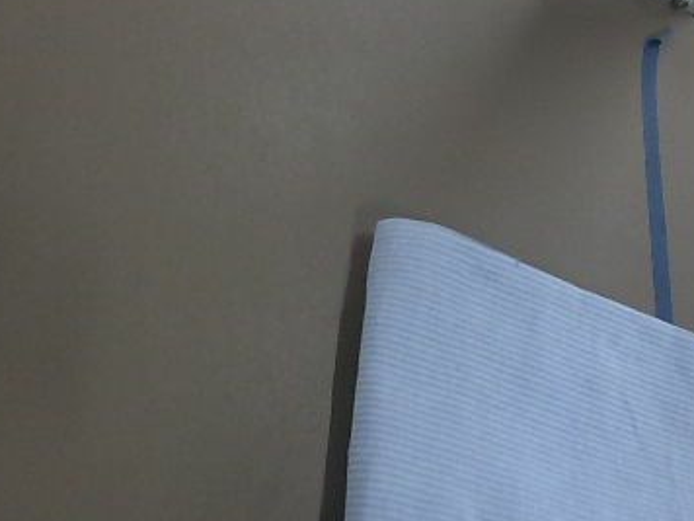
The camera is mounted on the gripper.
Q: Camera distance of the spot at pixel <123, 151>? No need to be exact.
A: 28 cm
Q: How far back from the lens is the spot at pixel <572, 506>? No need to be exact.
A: 33 cm
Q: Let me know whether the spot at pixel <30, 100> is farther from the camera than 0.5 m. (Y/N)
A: N
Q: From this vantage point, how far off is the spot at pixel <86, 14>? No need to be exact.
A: 29 cm
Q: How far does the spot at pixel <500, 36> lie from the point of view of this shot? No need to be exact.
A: 40 cm
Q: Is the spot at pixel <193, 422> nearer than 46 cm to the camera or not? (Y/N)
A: Y
